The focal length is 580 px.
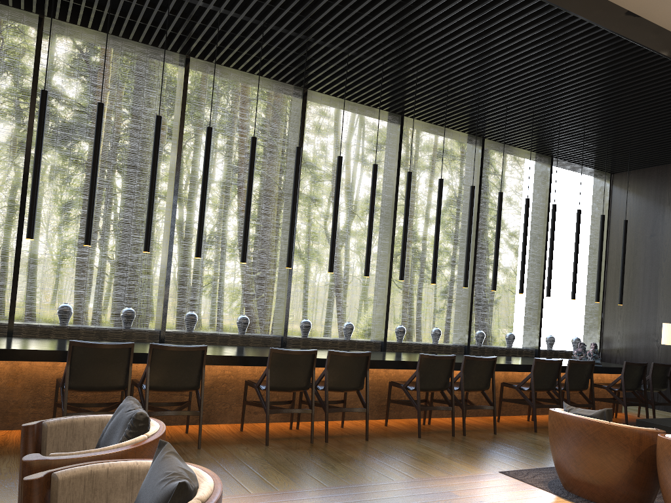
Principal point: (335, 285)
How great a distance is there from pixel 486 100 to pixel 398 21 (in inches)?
89.3

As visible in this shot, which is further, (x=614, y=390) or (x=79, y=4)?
(x=614, y=390)

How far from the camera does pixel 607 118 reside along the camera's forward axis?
7.52m

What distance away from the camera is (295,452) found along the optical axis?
4765 millimetres

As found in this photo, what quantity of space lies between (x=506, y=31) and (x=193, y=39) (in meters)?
3.28

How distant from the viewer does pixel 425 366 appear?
5.84 m

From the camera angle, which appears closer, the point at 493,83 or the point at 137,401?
the point at 137,401

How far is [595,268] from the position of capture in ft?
33.8

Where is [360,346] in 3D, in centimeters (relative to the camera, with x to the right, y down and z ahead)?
(33, 82, 784)

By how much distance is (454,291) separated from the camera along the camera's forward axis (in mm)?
8609

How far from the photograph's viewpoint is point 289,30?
5830 millimetres

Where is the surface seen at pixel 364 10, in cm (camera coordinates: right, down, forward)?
(27, -254, 535)

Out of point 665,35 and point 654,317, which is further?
point 654,317

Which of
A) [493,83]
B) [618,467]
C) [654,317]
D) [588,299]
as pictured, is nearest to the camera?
[618,467]

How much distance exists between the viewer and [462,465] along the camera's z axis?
4.80 metres

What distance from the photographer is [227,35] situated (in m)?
6.54

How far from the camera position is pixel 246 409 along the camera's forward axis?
18.8 feet

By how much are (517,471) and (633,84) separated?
177 inches

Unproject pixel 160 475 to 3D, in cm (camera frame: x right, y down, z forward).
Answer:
(-59, 64, 195)

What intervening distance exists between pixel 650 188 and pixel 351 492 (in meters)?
8.20

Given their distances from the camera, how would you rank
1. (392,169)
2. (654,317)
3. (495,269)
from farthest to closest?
(654,317) > (392,169) > (495,269)

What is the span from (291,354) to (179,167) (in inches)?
111

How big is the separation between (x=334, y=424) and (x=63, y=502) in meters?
4.16
